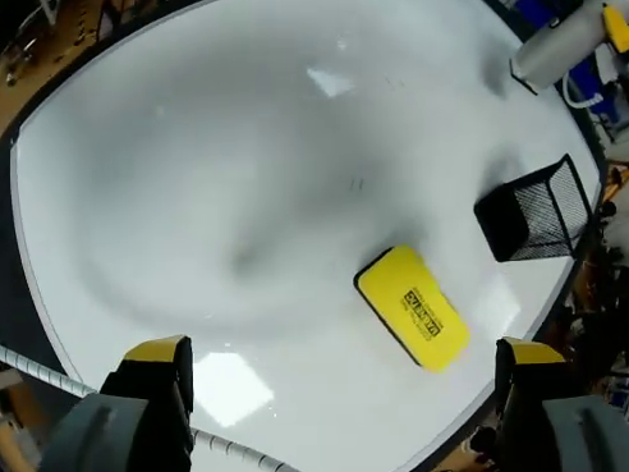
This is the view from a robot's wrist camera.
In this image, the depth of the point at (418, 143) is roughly 23.8cm.
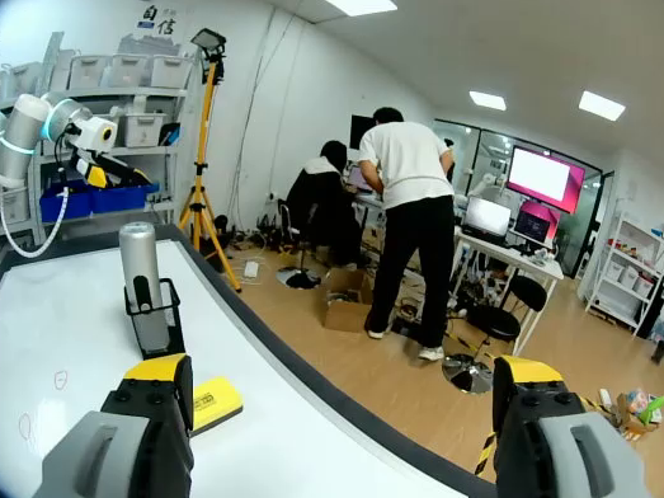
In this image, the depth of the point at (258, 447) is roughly 23.6cm.
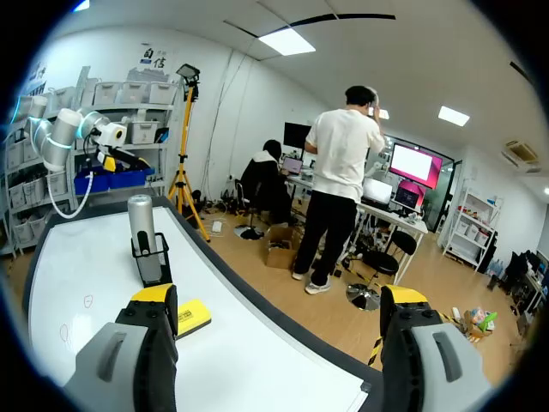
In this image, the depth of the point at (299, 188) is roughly 414.8cm.
